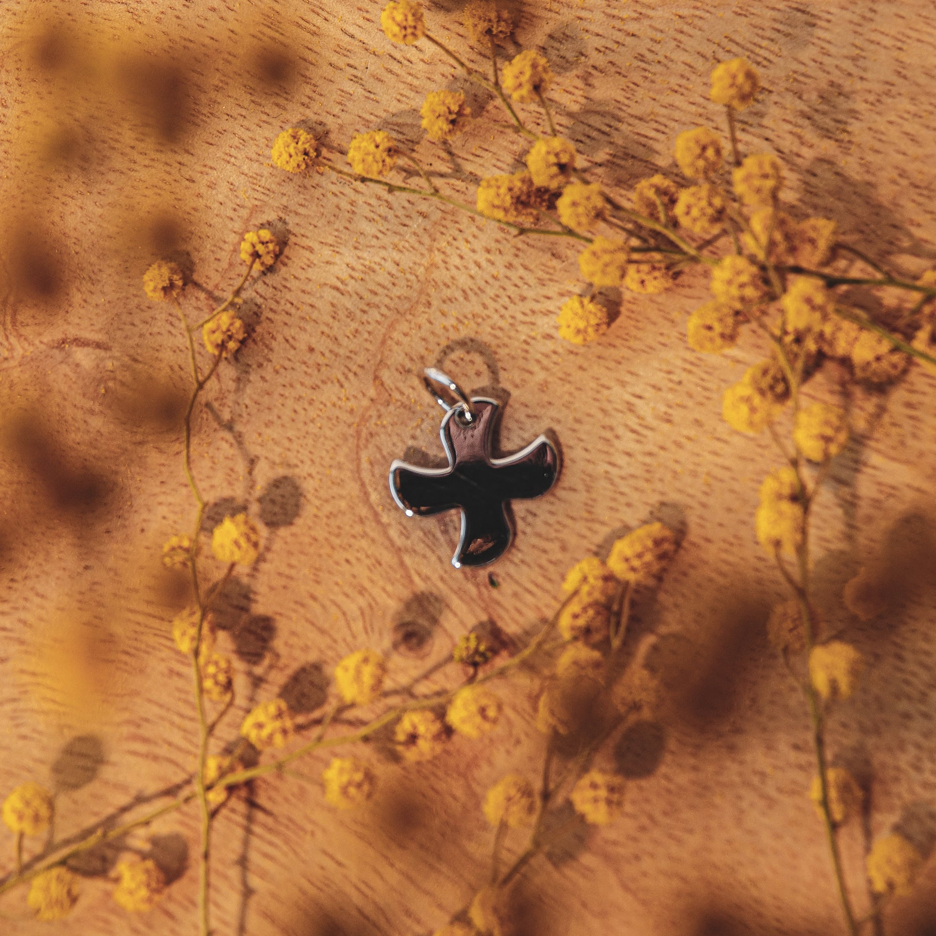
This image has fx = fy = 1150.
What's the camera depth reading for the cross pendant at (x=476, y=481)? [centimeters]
Roughly 12.3 centimetres
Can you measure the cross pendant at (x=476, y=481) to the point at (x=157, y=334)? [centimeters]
Roughly 4.1 centimetres
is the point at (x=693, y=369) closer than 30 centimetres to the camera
Yep
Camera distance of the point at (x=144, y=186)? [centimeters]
Roughly 13.4 centimetres
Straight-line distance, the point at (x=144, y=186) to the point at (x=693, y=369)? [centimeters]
Roughly 6.6 centimetres
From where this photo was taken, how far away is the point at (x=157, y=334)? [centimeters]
Roughly 13.2 centimetres
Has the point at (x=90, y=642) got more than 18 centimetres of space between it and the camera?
Nope
